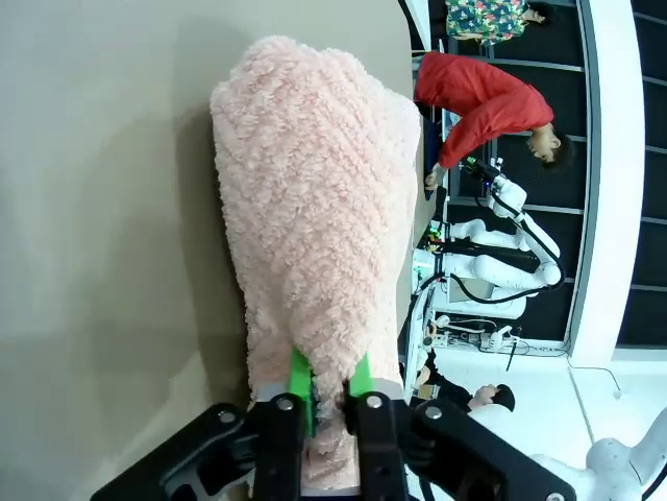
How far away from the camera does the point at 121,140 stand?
4.20 inches

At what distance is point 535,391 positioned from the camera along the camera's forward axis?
148.56 inches

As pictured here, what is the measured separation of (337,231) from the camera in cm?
12.7

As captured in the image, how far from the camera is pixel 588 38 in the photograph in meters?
3.046

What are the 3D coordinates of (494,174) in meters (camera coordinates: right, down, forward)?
(0.748, -0.377, 1.617)

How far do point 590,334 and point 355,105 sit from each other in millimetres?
5031

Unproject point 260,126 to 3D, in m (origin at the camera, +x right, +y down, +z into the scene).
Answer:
(-0.025, -0.045, 0.123)

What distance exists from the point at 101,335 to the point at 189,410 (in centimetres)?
6.2

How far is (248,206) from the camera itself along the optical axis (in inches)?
5.16

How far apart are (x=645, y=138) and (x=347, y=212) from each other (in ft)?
15.769

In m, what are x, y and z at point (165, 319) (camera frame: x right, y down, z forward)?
(-0.065, 0.024, 0.135)

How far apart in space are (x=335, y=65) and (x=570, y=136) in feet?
15.294

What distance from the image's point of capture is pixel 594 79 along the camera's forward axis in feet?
10.341

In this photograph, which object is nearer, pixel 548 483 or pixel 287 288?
pixel 548 483

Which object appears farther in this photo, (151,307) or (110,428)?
(151,307)

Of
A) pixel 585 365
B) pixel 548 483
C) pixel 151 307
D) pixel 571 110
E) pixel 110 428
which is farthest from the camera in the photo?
pixel 585 365

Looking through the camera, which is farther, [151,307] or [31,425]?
[151,307]

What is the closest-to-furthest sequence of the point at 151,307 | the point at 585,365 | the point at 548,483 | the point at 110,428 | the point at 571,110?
1. the point at 548,483
2. the point at 110,428
3. the point at 151,307
4. the point at 571,110
5. the point at 585,365

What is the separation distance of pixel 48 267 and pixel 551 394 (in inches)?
186.15

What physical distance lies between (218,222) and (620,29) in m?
4.791

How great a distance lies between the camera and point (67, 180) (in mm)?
89

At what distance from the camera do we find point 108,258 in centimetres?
10.7

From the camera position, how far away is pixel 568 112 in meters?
3.559
